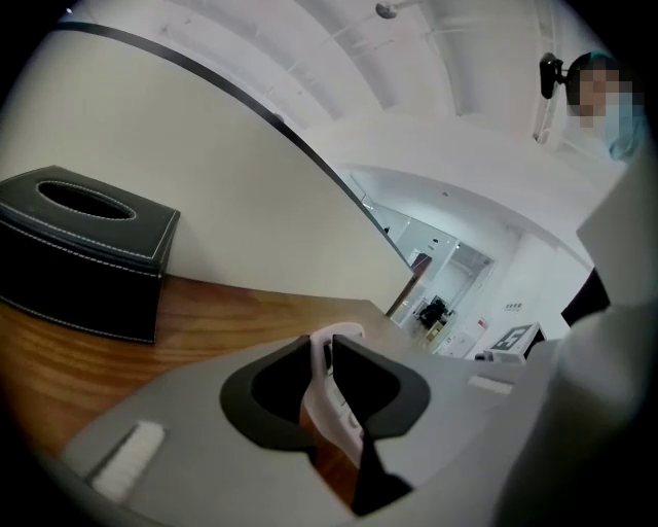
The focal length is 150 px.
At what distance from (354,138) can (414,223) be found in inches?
97.79

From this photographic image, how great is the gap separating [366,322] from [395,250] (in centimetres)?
32.5

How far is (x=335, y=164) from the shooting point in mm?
2921

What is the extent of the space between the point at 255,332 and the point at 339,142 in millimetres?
3892

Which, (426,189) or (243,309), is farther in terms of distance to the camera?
(426,189)

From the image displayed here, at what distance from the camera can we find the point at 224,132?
13.4 cm

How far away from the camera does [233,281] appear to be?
0.25 meters

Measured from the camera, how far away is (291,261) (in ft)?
1.00

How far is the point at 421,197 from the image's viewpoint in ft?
9.71

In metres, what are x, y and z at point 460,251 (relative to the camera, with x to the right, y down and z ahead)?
(3.458, -0.273, 3.365)

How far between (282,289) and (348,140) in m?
3.64

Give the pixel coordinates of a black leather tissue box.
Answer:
(82,247)

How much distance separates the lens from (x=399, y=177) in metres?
2.21

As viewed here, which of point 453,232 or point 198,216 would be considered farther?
point 453,232

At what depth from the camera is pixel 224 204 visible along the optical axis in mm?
181

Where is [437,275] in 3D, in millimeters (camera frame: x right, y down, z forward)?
(2532, 310, 3174)

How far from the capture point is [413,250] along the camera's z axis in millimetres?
3538

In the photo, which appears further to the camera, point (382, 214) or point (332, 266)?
point (382, 214)
